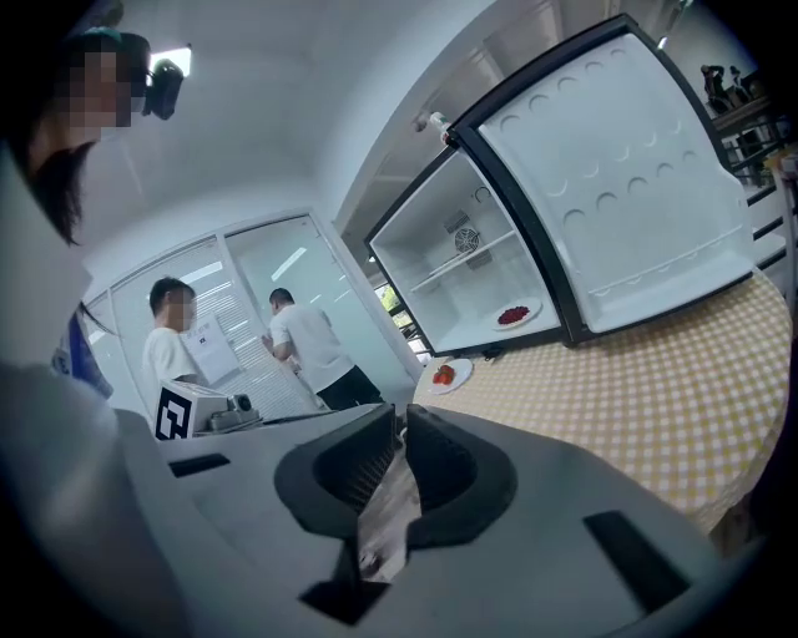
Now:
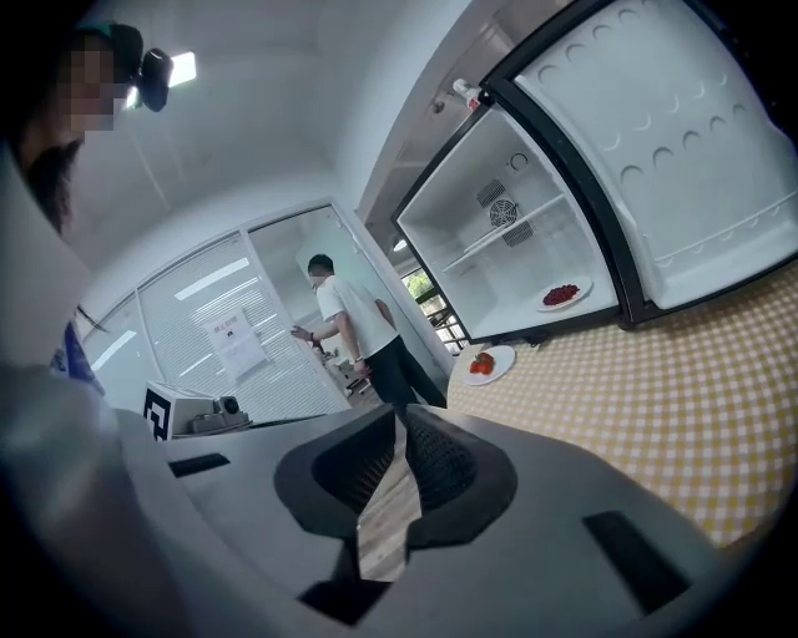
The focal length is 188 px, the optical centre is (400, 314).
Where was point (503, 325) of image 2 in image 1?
[463, 341]
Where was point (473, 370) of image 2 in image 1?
[435, 381]
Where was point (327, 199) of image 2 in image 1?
[305, 209]
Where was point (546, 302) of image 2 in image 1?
[500, 321]
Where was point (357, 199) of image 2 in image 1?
[335, 211]
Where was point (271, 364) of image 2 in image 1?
[243, 372]
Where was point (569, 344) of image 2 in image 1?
[519, 359]
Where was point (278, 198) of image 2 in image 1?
[257, 204]
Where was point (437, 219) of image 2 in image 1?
[406, 243]
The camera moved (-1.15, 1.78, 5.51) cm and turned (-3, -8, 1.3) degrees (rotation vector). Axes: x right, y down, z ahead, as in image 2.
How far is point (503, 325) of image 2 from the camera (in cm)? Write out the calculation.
In image 1: (463, 341)
Lens distortion: small
With the camera's turn undone = (463, 341) rotated by (3, 8, -1.3) degrees = (494, 330)
Parallax in x = 494 - 503 = -9 px, too small to triangulate
Depth ~ 48.0 cm
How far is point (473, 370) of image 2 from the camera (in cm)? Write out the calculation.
In image 1: (435, 381)
Lens distortion: small
With the camera's turn undone = (435, 381) rotated by (3, 8, -1.3) degrees = (464, 371)
Parallax in x = 464 - 473 = -9 px, too small to triangulate
Depth ~ 47.4 cm
